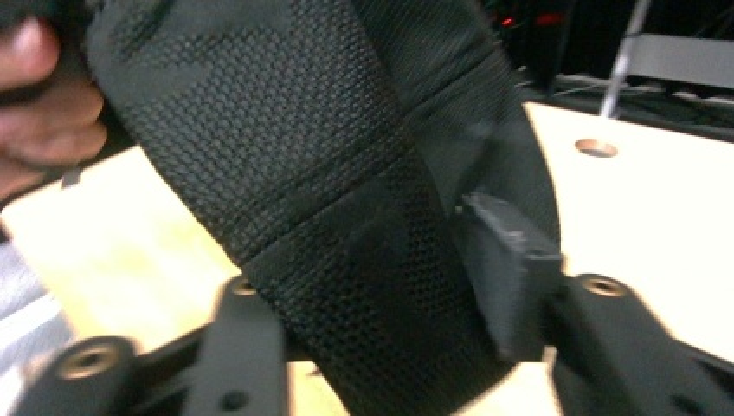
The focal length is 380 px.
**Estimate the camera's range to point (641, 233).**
34.6 cm.

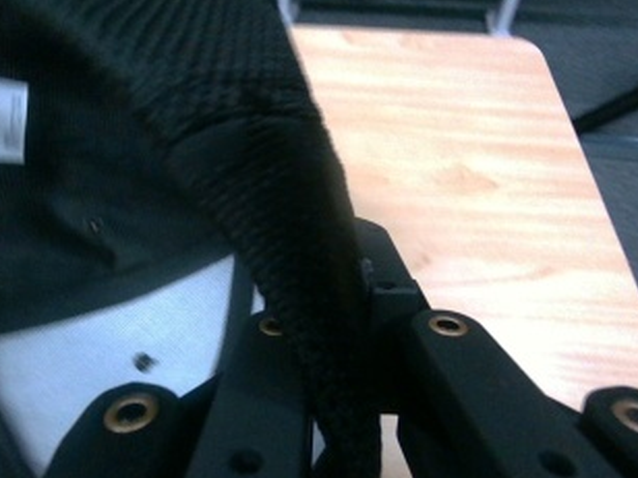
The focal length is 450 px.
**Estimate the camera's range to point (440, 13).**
168.2 cm.

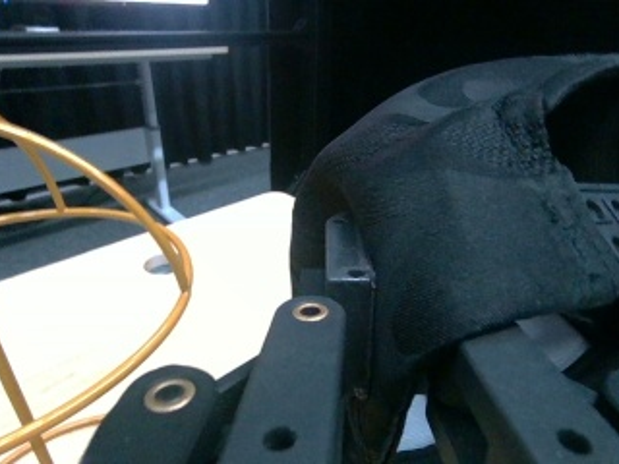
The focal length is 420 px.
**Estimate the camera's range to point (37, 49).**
95.1 cm.

